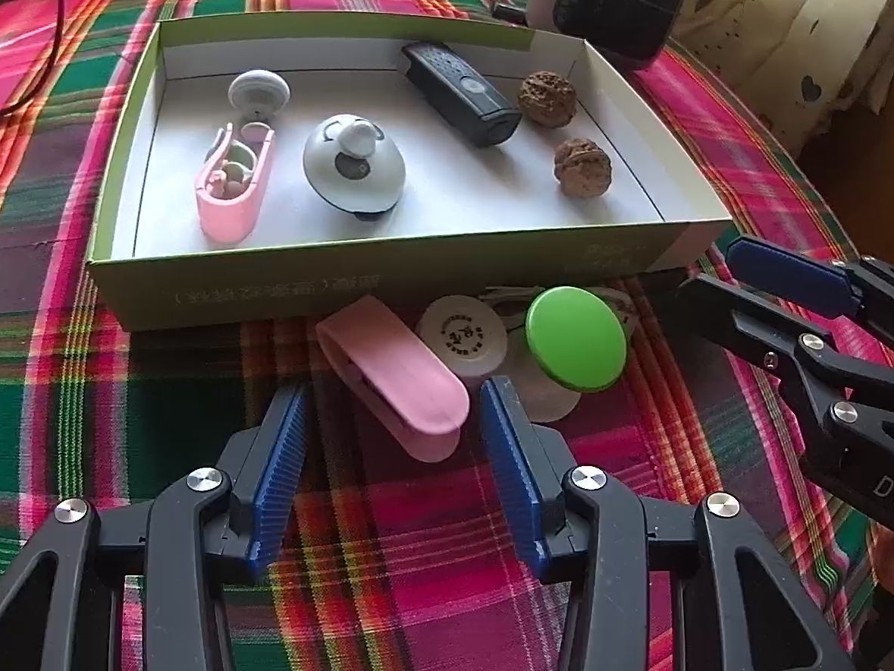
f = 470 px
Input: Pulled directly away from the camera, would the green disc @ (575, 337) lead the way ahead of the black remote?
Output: No
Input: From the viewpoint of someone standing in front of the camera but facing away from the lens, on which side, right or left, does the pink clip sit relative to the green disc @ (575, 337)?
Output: Left
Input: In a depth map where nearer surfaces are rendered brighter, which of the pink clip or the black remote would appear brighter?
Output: The pink clip
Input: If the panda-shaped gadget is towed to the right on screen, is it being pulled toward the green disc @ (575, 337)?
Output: Yes
